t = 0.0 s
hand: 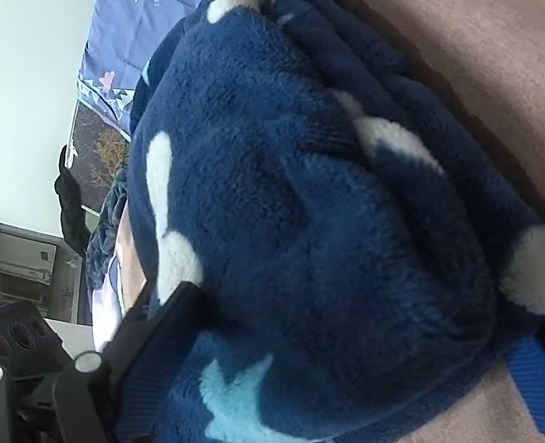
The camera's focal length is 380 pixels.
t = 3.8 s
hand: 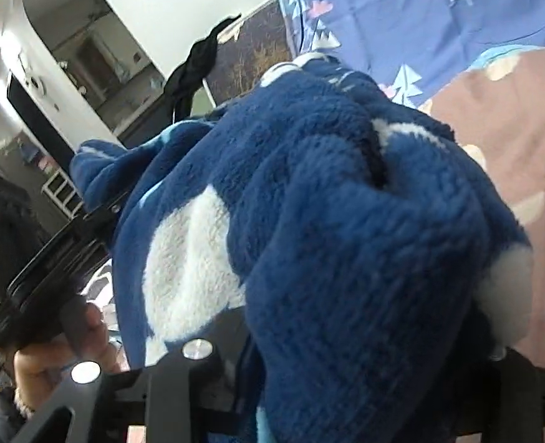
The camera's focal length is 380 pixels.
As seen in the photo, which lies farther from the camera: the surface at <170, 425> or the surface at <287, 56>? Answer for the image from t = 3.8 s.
surface at <287, 56>
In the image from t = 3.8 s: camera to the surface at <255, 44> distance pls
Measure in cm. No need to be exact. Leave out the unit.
118
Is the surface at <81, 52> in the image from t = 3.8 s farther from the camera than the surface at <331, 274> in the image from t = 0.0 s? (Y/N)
Y
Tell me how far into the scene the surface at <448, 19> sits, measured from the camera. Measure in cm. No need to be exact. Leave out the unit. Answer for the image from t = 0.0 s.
11
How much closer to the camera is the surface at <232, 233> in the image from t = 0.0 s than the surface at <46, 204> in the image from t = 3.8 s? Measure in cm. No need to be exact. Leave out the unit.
386
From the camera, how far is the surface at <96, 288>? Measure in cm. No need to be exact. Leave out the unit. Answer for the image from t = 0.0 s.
130
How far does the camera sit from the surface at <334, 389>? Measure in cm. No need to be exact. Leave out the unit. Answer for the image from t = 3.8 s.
6
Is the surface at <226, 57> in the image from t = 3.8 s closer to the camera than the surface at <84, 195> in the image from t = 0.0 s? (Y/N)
Y
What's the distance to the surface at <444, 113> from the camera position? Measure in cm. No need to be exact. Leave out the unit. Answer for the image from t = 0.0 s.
10
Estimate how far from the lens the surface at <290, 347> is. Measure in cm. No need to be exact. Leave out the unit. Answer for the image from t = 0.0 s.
9
